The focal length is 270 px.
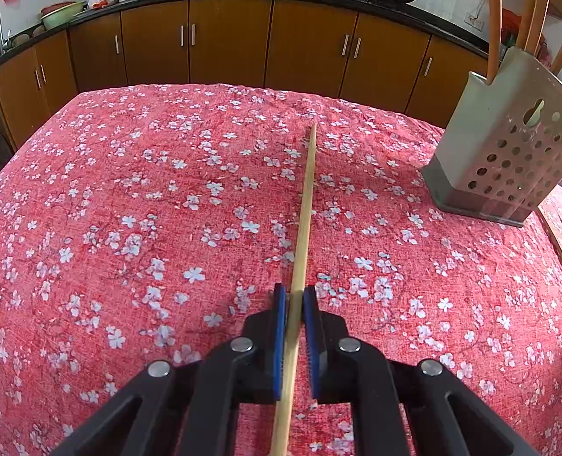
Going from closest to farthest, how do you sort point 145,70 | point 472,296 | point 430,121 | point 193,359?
point 193,359, point 472,296, point 145,70, point 430,121

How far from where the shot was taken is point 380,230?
0.163 metres

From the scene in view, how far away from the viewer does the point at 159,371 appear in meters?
0.063

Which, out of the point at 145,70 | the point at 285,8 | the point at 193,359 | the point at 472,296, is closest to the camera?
the point at 193,359

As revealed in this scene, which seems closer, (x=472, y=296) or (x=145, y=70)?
(x=472, y=296)

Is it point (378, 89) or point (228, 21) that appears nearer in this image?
point (228, 21)

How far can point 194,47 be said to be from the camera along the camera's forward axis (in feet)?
3.225

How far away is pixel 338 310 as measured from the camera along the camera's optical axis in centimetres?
12.6

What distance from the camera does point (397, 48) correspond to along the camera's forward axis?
948 mm

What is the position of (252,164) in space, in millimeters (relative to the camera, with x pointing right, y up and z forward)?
(-21, 46, 189)

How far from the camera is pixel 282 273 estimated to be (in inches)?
5.38

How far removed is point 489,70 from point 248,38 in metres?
1.166

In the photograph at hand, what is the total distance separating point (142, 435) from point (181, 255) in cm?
10.3

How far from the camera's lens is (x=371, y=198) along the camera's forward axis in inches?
7.15

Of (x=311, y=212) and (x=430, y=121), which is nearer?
(x=311, y=212)

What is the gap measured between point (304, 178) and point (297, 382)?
0.132 m

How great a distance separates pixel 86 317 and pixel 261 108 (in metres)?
0.232

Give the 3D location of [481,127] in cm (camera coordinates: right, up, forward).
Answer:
(13.3, 6.9, 13.3)

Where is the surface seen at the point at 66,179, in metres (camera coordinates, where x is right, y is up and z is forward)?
(-0.176, 0.040, 0.163)

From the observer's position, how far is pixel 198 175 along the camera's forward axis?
0.177 m

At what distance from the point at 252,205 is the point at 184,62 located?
1.252 meters

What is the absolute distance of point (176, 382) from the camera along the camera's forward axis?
0.063 m

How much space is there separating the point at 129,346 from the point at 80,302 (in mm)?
40
